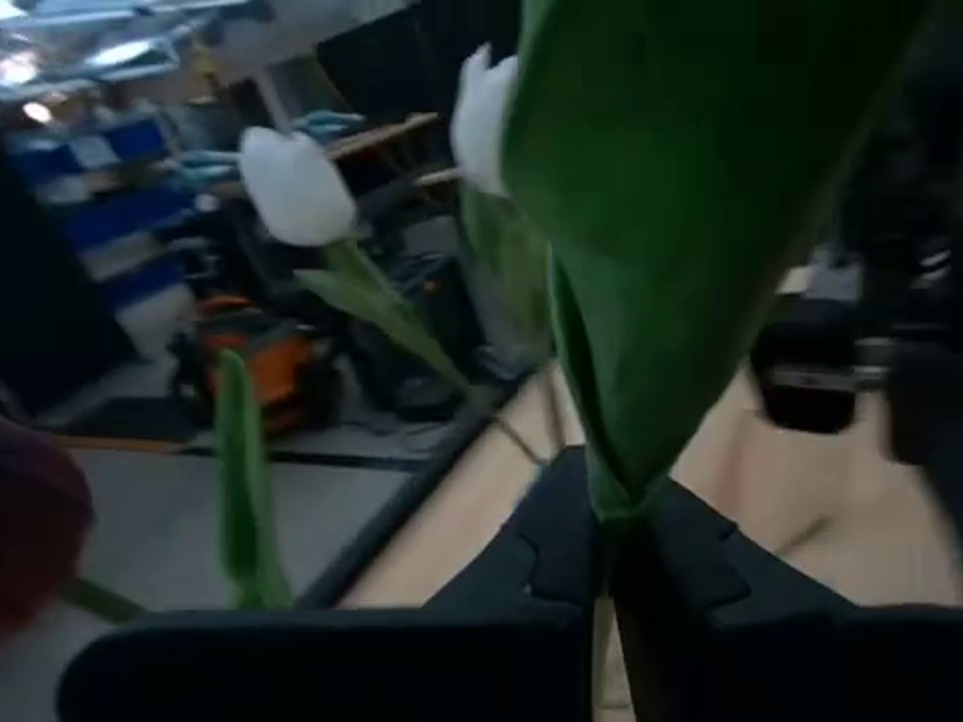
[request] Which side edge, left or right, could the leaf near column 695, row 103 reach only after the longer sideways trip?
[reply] Left
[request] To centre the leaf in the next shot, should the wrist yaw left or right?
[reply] Right
